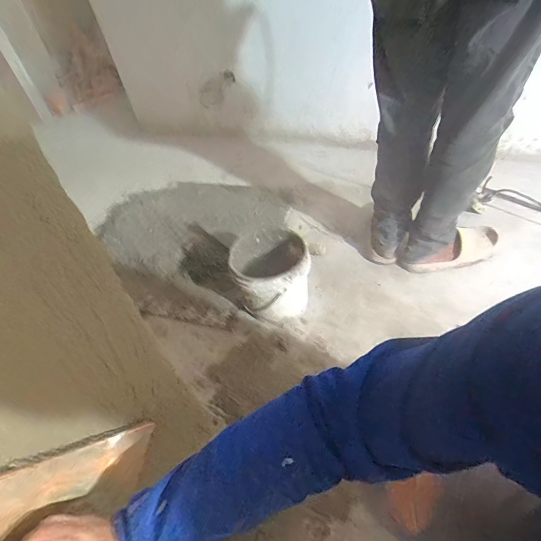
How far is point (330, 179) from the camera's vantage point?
4.461ft

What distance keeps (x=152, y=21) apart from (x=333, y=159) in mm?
1000

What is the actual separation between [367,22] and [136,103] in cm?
148.0

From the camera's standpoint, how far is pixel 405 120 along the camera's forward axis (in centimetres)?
78.5

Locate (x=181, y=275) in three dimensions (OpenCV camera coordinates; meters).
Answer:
(-0.278, 0.017, 1.091)

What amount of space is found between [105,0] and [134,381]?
188.0 cm

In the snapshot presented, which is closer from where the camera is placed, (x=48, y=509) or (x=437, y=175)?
(x=48, y=509)

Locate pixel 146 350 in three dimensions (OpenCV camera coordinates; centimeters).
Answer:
(-14.1, 9.1, 39.8)

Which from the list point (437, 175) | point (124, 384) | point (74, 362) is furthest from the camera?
point (437, 175)

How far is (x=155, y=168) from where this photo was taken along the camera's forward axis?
5.472 ft

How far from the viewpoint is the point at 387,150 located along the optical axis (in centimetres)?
90.9

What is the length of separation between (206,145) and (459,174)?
1.310m

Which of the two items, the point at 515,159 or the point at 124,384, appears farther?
the point at 515,159

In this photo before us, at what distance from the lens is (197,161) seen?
5.245 ft

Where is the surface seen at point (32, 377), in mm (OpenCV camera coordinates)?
(-194, 87, 285)

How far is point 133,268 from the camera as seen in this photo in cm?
113.5

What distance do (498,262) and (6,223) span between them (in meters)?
1.055

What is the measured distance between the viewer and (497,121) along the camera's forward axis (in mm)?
685

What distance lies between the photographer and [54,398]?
30.7 centimetres

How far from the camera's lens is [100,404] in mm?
352

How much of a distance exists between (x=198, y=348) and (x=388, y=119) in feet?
2.407

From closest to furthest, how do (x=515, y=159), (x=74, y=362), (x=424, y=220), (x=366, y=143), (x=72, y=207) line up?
(x=72, y=207) → (x=74, y=362) → (x=424, y=220) → (x=515, y=159) → (x=366, y=143)

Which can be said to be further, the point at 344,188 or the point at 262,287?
the point at 344,188
